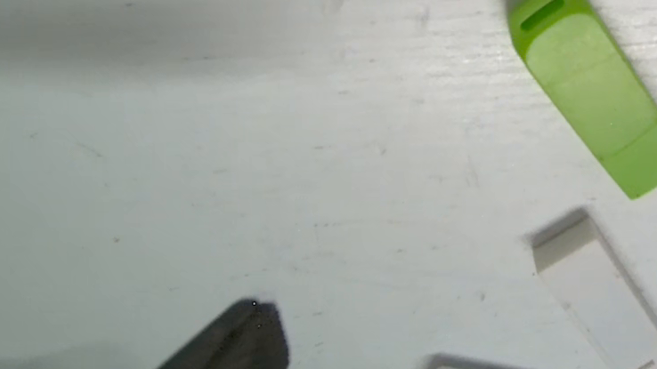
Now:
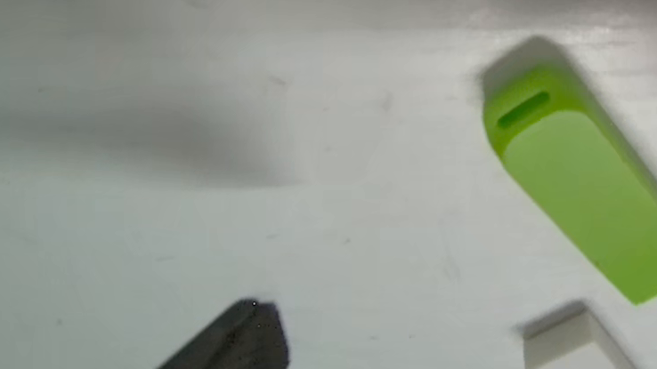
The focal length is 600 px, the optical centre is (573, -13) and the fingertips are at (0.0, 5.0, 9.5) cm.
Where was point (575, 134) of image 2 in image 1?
[584, 40]
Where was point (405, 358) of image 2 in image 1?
[428, 271]
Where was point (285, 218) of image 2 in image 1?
[331, 129]
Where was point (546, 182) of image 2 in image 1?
[559, 85]
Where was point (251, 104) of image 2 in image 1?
[310, 19]
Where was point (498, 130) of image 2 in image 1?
[521, 33]
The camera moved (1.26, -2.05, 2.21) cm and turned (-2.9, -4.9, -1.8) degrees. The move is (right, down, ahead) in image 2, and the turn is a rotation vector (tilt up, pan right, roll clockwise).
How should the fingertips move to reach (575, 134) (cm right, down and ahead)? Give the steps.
In image 1: (584, 40)
Lens distortion: small
Corrected for the turn = (584, 40) rotated by (2.9, 4.9, 1.8) degrees = (634, 11)
Shift in y = 11 − 134 = -123 px
Pixels from centre = 11 − (-13) = 24 px
Depth = (focal length × move down − pixels from centre × move ahead) ÷ shift = (600 × (-2.05) − 24 × 2.21) ÷ (-123) = (-1230 − 53.04) ÷ (-123) = -1283.04 ÷ (-123) = 10.4 cm
Right of the camera ≈ 0.0 cm
Down from the camera ≈ 2.4 cm
Offset = (right, down, depth) − fingertips = (0.0, 2.4, 10.4) − (0.0, 5.0, 9.5) = (0.0, -2.6, 0.9) cm
If I closed now, would that point be between the fingertips? no
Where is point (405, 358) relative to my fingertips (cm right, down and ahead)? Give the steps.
In image 1: (428, 271)
Lens distortion: small
Corrected for the turn = (428, 271) rotated by (2.9, 4.9, 1.8) degrees = (476, 227)
Shift in y = 227 − 358 = -131 px
Pixels from centre = 227 − (-13) = 240 px
Depth = (focal length × move down − pixels from centre × move ahead) ÷ shift = (600 × (-2.05) − 240 × 2.21) ÷ (-131) = (-1230 − 530.4) ÷ (-131) = -1760.4 ÷ (-131) = 13.4 cm
Right of the camera ≈ -3.7 cm
Down from the camera ≈ 7.8 cm
Offset = (right, down, depth) − fingertips = (-3.7, 7.8, 13.4) − (0.0, 5.0, 9.5) = (-3.7, 2.8, 3.9) cm
If I closed now, would that point be between the fingertips? no
